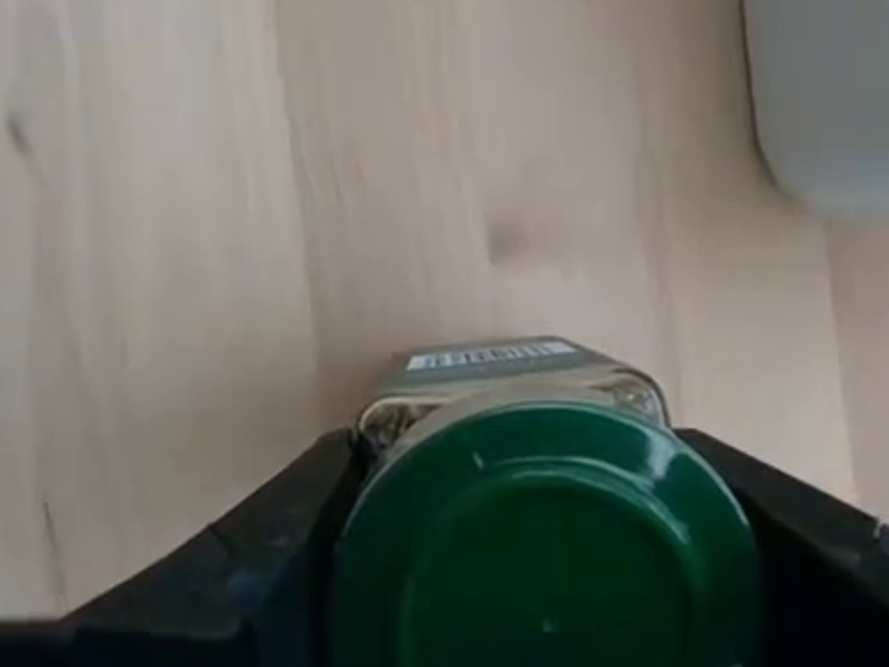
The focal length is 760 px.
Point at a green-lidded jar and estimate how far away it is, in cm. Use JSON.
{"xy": [547, 580], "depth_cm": 7.3}
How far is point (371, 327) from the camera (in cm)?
18.8
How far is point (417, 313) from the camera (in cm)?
19.0
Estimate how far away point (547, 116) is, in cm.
19.5
